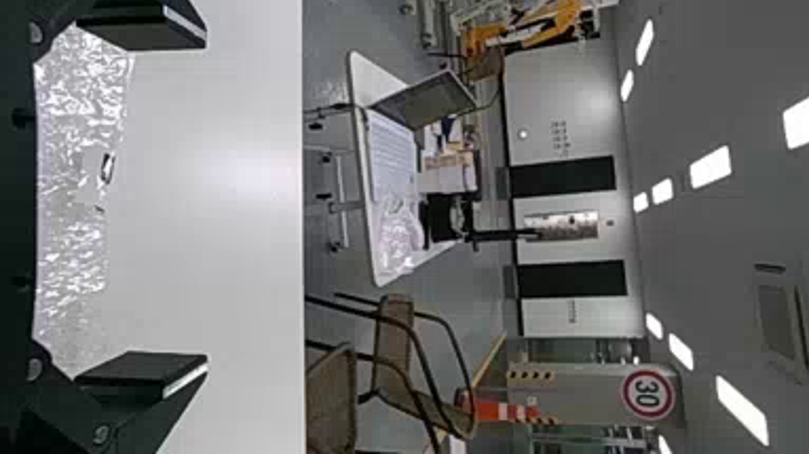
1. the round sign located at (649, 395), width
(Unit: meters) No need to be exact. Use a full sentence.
For the round sign located at (649, 395), the width is 0.47 meters.
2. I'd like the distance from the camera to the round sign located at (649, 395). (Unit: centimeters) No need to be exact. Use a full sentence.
The round sign located at (649, 395) sits 418 centimeters from the camera.
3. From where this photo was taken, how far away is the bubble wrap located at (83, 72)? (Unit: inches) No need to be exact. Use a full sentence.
The range from the camera to the bubble wrap located at (83, 72) is 13 inches.
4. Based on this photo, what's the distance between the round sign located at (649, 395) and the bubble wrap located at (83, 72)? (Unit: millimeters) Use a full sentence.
The direct distance between the round sign located at (649, 395) and the bubble wrap located at (83, 72) works out to 4882 millimeters.
